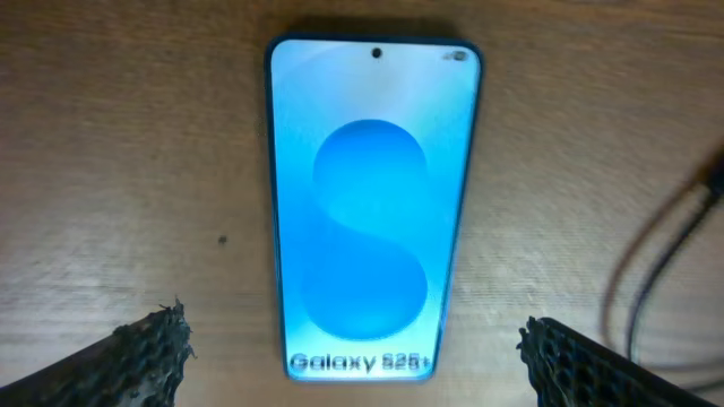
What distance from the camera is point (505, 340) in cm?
19.1

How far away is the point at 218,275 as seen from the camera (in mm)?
165

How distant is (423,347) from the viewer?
17.8 centimetres

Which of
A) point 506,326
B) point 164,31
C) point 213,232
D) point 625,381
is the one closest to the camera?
point 625,381

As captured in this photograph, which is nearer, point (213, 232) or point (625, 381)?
point (625, 381)

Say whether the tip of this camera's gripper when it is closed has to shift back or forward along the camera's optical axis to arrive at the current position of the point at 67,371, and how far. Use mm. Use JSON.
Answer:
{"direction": "back", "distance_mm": 32}

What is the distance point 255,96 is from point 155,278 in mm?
95

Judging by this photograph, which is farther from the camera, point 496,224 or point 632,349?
point 632,349

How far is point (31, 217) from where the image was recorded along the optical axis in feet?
0.490

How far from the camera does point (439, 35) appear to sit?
0.132m

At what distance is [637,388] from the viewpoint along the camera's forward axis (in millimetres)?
62

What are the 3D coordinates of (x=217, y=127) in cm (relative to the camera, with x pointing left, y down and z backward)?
(5.6, -2.9, -14.0)

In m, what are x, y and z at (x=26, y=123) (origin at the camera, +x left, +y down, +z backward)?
(0.125, -0.030, -0.135)

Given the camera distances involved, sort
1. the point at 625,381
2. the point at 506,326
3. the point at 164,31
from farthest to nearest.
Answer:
the point at 506,326
the point at 164,31
the point at 625,381

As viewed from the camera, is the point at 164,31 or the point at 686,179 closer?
the point at 164,31

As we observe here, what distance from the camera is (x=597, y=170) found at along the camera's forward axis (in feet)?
0.515

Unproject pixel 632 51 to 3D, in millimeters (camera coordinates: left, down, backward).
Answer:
(-103, -58, -139)

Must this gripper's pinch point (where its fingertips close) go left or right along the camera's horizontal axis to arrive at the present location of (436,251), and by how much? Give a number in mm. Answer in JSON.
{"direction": "right", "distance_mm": 32}

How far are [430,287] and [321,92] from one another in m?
0.095

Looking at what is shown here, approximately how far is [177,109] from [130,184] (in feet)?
0.125

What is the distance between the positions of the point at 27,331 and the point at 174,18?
0.161m

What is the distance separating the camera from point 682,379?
8.36 inches

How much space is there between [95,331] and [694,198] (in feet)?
0.937

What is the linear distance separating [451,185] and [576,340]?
74 millimetres

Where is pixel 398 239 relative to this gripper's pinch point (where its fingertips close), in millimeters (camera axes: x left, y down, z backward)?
(-16, -19, -56)

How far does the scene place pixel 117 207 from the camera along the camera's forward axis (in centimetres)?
15.0

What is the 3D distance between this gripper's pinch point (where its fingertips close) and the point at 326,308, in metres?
0.071
